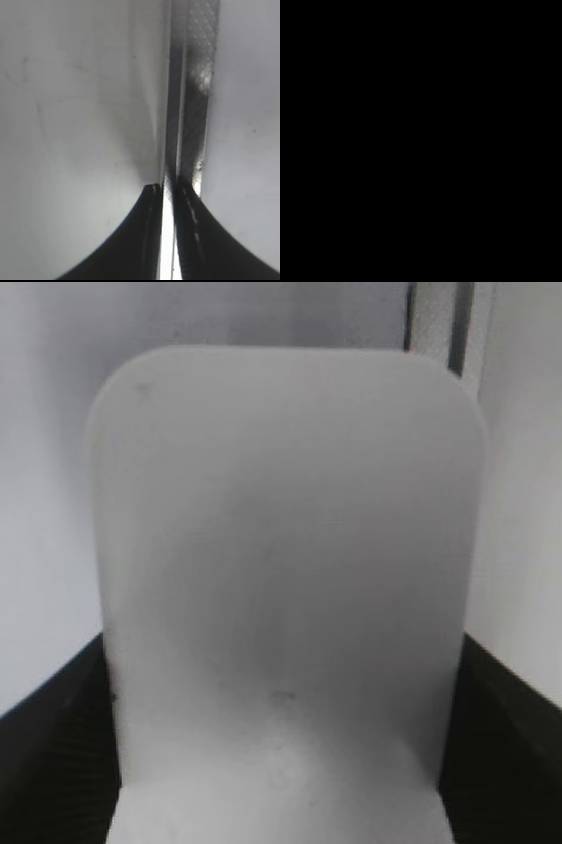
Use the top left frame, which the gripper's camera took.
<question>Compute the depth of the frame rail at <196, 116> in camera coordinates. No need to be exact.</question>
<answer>The z-distance from the camera to the frame rail at <196, 116> is 110 mm.</answer>
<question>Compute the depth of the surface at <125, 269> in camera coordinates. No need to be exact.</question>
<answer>The z-distance from the camera to the surface at <125, 269> is 66 mm.</answer>
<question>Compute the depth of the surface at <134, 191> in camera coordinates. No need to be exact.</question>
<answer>The z-distance from the camera to the surface at <134, 191> is 130 mm.</answer>
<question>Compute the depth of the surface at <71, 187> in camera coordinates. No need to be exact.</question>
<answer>The z-distance from the camera to the surface at <71, 187> is 127 mm.</answer>
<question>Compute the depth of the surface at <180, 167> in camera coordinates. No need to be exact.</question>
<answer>The z-distance from the camera to the surface at <180, 167> is 118 mm.</answer>
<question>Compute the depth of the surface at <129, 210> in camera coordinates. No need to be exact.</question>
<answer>The z-distance from the camera to the surface at <129, 210> is 132 mm.</answer>
